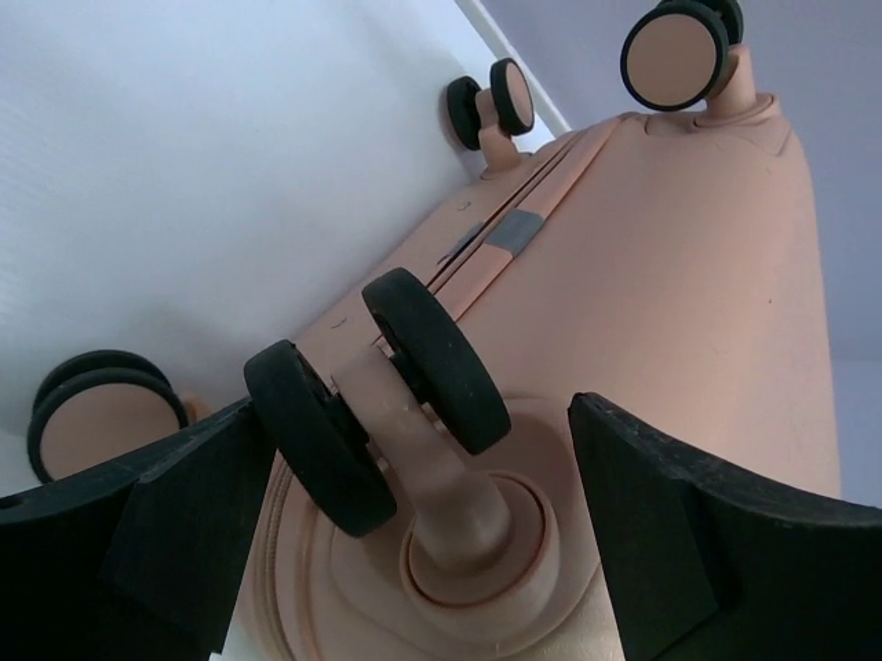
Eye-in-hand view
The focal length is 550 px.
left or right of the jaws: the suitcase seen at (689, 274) right
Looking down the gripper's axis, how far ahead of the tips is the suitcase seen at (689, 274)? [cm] 6.0cm
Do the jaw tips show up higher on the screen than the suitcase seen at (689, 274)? no
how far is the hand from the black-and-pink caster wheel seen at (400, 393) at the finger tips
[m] 0.028m
